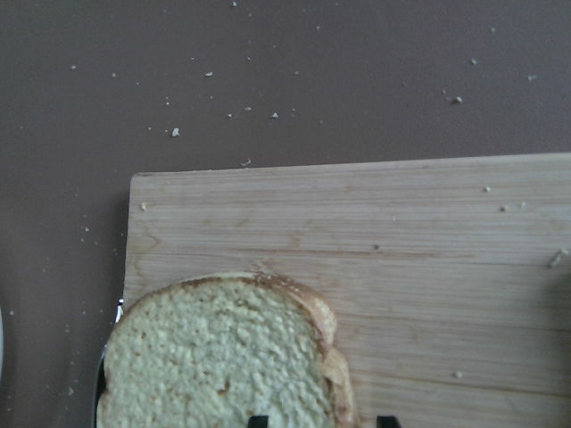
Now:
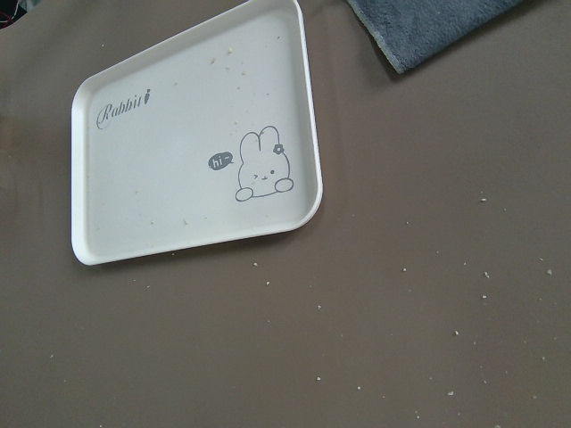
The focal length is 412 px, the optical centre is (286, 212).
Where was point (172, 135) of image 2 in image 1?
out of view
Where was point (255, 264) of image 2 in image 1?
out of view
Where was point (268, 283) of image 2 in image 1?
out of view
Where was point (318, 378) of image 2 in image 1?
[73, 65]
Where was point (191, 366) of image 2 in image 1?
out of view
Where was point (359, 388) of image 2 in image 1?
[113, 73]
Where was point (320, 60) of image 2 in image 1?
out of view
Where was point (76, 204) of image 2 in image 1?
out of view
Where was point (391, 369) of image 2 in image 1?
[153, 49]
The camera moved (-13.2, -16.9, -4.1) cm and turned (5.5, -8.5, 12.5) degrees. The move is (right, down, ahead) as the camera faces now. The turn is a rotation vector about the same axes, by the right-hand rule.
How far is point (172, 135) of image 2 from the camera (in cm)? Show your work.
Same point in image 1: out of view, so can't triangulate
Estimated depth ≈ 42.6 cm
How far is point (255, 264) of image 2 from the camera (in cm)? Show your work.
Same point in image 1: out of view, so can't triangulate
Estimated depth ≈ 36.2 cm
